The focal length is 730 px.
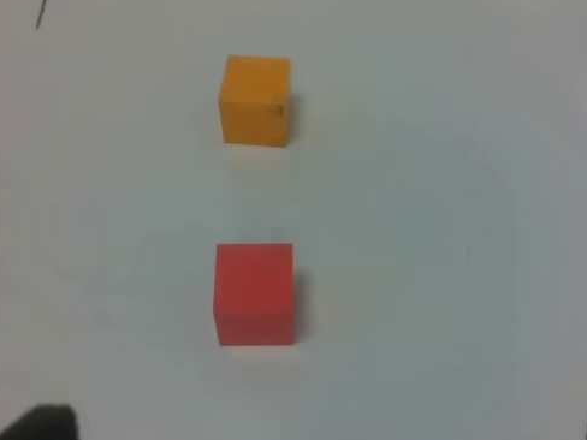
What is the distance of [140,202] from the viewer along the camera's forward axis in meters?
0.451

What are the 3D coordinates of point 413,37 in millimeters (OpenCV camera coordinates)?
(88, -134, 548)

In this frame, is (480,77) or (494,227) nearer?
(494,227)

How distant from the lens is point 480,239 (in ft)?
1.427

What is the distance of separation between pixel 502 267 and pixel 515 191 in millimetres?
60

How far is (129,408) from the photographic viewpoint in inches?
14.53

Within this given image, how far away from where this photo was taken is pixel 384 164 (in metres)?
0.472

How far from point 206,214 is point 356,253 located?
0.310ft

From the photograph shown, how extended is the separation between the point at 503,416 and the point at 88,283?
0.235m

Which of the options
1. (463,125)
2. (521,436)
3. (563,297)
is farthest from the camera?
(463,125)

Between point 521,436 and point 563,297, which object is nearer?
point 521,436

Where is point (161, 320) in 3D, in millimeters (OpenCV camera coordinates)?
(-72, 55, 400)

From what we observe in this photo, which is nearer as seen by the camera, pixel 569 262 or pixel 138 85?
pixel 569 262

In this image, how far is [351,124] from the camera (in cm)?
49.4

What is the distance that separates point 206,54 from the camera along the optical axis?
0.535 m

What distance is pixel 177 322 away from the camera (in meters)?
0.399

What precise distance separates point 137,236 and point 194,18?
20.4cm

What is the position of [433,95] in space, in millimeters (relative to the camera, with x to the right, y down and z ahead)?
(97, -86, 510)

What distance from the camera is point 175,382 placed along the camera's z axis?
378 mm

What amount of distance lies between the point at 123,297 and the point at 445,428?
0.187 meters

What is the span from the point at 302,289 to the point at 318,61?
0.634 ft

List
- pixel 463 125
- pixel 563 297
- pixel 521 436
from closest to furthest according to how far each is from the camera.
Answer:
1. pixel 521 436
2. pixel 563 297
3. pixel 463 125

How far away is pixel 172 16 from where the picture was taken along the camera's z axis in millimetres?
561
